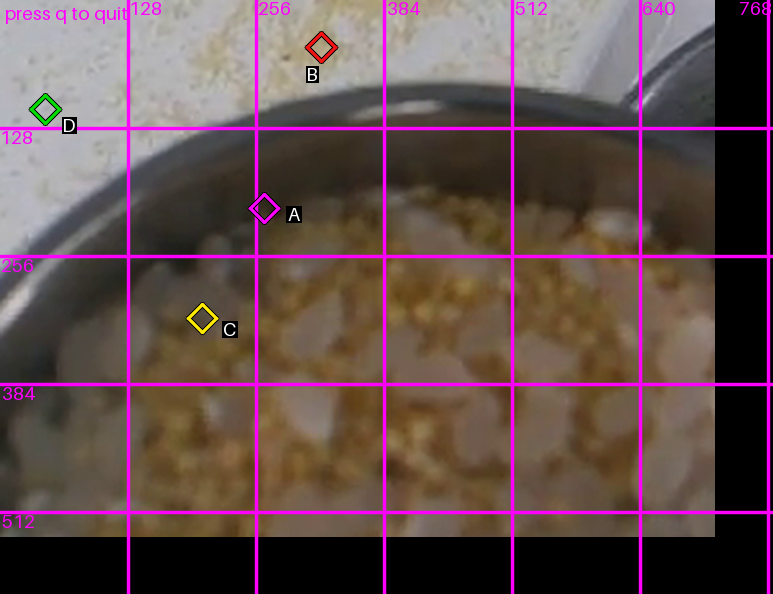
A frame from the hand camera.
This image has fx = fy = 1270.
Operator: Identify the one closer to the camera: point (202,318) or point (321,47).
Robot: point (202,318)
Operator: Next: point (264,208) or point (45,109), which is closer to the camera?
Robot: point (264,208)
